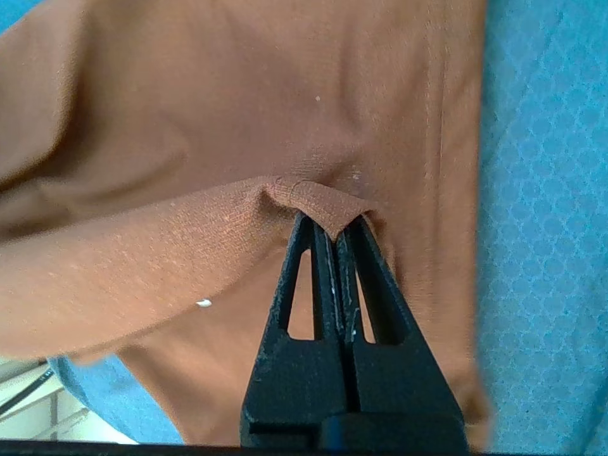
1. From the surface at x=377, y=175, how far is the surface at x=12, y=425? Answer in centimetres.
144.8 cm
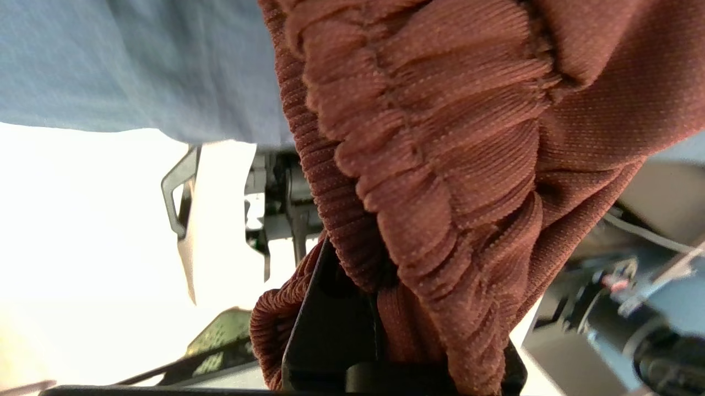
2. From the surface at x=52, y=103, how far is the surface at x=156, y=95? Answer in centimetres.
6.0 cm
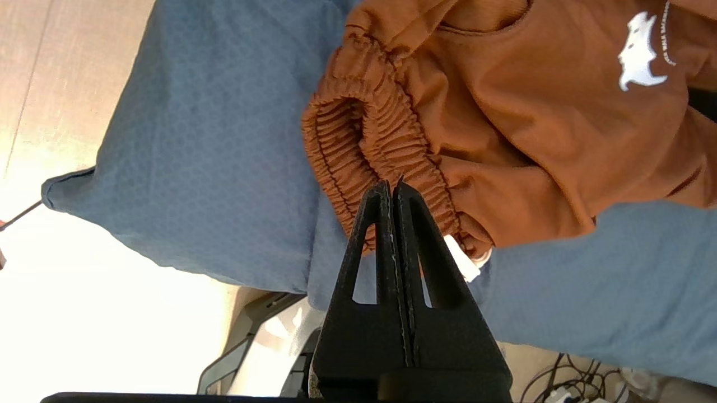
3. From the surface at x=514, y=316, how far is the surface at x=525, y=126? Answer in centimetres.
21.5 cm
